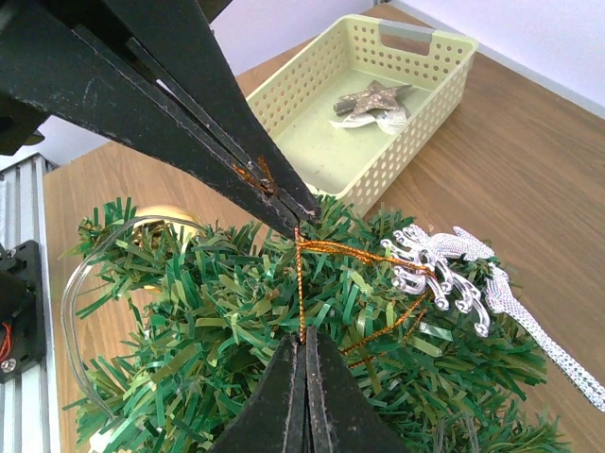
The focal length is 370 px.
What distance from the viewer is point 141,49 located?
0.08 m

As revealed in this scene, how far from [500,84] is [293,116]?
0.29 m

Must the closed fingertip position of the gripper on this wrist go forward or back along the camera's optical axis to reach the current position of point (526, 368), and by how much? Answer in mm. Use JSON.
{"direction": "forward", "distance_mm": 55}

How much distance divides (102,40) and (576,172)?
48.0 cm

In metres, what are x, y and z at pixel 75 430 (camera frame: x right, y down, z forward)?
(-0.231, 0.205, 0.369)

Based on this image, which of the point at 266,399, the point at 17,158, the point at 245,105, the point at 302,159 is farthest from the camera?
the point at 17,158

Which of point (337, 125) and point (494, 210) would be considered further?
point (337, 125)

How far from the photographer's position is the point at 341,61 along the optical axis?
1.892 ft

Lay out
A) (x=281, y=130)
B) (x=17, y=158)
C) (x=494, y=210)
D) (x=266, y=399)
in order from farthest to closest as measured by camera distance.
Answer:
(x=17, y=158) → (x=281, y=130) → (x=494, y=210) → (x=266, y=399)

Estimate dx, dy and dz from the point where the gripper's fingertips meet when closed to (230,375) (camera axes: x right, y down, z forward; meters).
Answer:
(-0.023, 0.012, 0.016)

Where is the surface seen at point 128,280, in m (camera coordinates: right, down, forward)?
(-0.062, 0.019, 0.130)

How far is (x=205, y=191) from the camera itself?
51.9 centimetres

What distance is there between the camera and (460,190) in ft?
1.41

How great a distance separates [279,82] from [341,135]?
111mm

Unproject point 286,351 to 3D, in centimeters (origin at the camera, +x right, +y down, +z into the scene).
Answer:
(-0.4, 2.7, 7.9)

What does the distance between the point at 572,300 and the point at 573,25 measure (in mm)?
356

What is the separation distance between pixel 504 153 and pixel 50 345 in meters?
0.59

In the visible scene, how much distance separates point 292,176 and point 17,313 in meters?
0.51

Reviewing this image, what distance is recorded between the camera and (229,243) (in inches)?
5.44

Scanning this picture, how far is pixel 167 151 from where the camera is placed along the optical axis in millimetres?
84

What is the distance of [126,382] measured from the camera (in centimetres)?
14.4

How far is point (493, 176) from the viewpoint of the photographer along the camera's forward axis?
429mm

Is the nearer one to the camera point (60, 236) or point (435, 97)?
point (435, 97)

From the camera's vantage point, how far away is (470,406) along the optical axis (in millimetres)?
155

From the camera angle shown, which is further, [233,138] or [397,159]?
[397,159]

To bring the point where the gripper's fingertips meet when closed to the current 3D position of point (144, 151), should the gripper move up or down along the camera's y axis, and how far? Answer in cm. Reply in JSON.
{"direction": "up", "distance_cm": 5.0}

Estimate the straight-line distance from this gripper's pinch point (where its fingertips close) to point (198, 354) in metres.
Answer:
0.03
